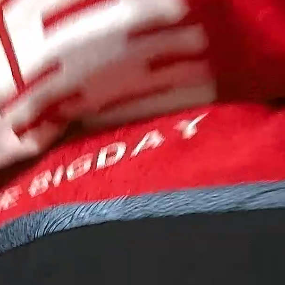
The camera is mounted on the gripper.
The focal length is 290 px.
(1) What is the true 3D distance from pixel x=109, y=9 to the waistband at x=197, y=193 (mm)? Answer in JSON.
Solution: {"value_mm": 171}
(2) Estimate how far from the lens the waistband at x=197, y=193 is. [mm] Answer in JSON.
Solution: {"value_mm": 166}
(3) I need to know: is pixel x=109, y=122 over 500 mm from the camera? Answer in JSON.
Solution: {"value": false}
